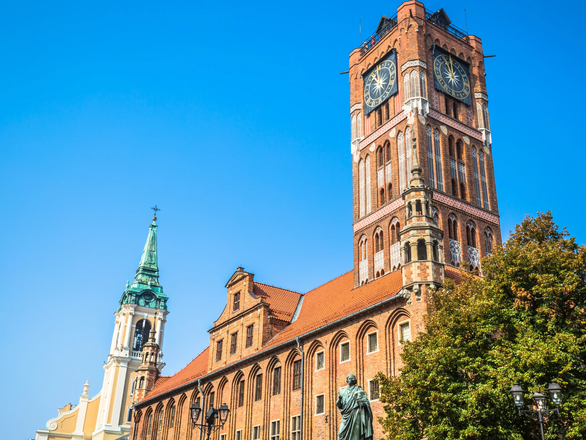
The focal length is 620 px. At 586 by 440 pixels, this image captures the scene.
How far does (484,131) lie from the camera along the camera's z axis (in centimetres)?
4124

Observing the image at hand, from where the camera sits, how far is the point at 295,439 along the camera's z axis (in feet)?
108

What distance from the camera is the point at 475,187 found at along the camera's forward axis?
128 feet

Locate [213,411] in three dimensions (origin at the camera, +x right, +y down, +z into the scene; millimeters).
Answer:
(-3051, 7347, 23816)

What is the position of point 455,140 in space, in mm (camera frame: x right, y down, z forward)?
(10361, -5037, 39637)

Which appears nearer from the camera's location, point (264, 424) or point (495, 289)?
point (495, 289)

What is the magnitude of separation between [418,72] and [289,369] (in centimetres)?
2001

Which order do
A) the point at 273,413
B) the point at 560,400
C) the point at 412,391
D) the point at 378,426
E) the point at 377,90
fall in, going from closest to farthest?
the point at 560,400 < the point at 412,391 < the point at 378,426 < the point at 273,413 < the point at 377,90

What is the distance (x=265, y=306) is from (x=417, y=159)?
1351cm

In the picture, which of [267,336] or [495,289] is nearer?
[495,289]

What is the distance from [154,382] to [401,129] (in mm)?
32967

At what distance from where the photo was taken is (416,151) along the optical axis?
36.2m

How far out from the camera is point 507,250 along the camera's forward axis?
23252 millimetres

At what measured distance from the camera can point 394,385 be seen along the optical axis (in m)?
22.6

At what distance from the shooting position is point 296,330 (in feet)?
121

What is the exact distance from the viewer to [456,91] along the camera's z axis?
41546 millimetres

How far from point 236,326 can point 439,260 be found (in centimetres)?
1769

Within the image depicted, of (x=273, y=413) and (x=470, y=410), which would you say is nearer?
(x=470, y=410)

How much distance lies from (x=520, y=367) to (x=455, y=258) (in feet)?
51.6

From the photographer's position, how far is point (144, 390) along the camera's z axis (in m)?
54.8

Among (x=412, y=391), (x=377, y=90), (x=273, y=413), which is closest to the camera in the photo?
(x=412, y=391)

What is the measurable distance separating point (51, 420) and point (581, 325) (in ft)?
236

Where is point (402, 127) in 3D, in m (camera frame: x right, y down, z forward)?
(6.84, -5.76, 38.75)
